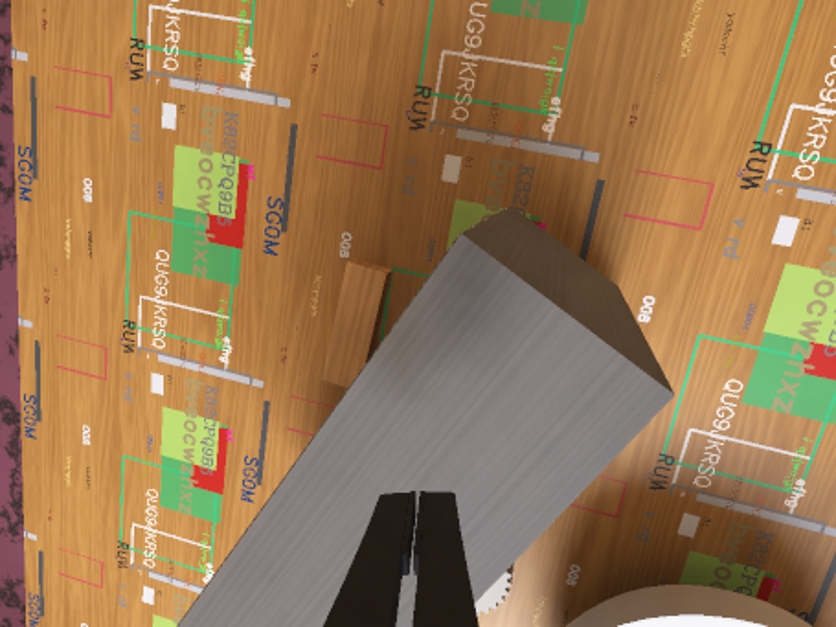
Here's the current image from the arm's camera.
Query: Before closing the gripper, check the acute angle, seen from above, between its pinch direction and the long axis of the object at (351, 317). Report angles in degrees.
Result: 73°
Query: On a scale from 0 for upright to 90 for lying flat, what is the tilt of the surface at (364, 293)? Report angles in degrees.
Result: 90°
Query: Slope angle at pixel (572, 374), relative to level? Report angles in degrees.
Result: 0°
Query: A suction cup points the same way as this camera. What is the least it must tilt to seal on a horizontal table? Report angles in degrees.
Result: 21°
